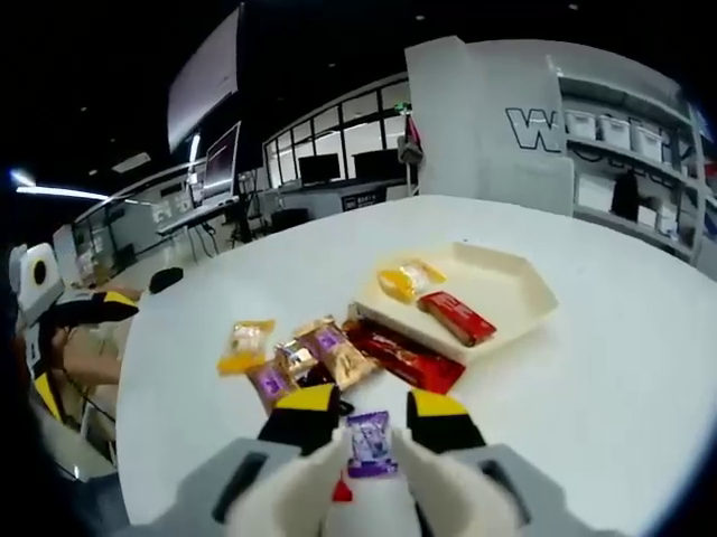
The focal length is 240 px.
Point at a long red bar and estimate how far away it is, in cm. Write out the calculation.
Location: (398, 356)
Opposite edges: (392, 373), (408, 339)
Apparent size = √((408 − 392)² + (373 − 339)²) = 38 px
True size ≈ 2.9 cm
Depth = focal length × true size ÷ apparent size = 240 × 2.9 ÷ 38 = 18.3 cm
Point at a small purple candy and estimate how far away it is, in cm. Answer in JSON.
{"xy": [368, 440], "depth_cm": 11.7}
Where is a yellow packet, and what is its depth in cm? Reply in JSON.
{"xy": [244, 341], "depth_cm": 19.3}
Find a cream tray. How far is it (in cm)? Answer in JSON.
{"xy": [517, 293], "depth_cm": 23.5}
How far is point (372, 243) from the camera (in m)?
0.46
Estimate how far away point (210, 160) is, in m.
0.66
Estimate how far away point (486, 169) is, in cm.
206.5
